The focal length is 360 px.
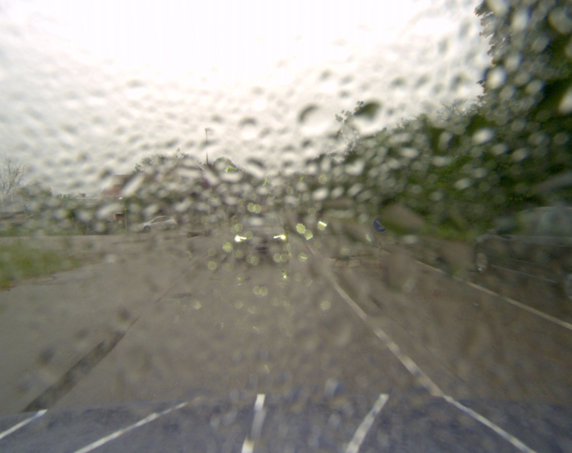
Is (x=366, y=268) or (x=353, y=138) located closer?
(x=366, y=268)

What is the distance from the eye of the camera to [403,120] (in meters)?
27.8

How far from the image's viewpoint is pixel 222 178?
40.3m

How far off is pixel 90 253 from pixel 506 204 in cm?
1694

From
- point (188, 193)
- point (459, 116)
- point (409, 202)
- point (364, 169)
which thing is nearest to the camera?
point (409, 202)

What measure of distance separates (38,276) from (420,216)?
63.8 feet

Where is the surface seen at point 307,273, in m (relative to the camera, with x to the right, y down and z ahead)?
(0.52, 1.19, 9.61)

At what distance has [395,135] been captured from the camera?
27605mm

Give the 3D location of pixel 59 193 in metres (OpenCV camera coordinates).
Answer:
(-21.26, -3.03, 32.58)

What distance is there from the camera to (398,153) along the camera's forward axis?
85.8 ft

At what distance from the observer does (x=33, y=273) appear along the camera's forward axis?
29.4 ft

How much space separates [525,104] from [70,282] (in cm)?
1338

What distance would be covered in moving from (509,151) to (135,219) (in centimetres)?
3284

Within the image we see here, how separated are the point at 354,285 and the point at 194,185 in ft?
117

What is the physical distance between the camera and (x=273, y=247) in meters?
12.0

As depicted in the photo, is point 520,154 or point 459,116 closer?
point 520,154

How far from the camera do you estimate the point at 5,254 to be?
10112mm

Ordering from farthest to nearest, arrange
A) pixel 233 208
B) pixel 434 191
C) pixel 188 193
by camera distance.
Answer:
pixel 233 208, pixel 188 193, pixel 434 191

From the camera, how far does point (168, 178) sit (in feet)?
144

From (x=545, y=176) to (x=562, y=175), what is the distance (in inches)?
52.7

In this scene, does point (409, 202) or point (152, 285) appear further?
point (409, 202)

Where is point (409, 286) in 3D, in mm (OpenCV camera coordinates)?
(2486, 1210, 7688)

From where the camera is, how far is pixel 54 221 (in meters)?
31.3
